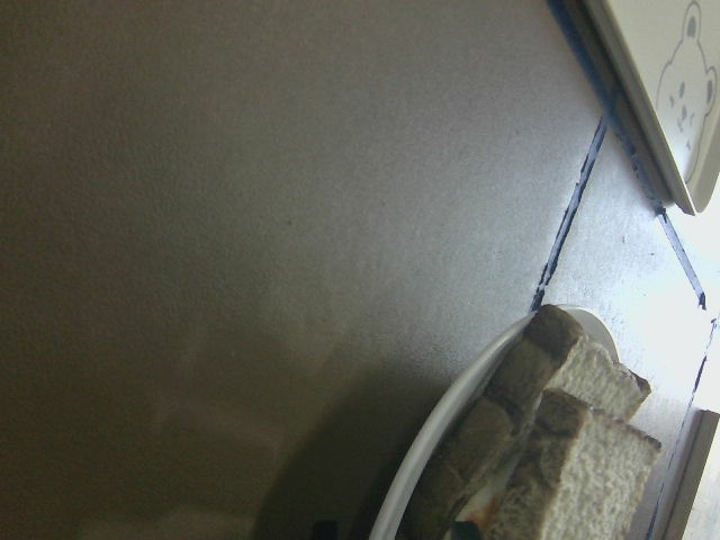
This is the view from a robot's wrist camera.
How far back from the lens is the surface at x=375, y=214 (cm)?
17.1 cm
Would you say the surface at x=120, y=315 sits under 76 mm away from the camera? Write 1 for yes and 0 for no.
0
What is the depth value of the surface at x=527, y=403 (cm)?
18.0 cm
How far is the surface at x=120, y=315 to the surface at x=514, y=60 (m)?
0.173 m
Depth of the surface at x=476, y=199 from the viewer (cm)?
20.7 cm
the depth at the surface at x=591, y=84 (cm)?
25.5 cm
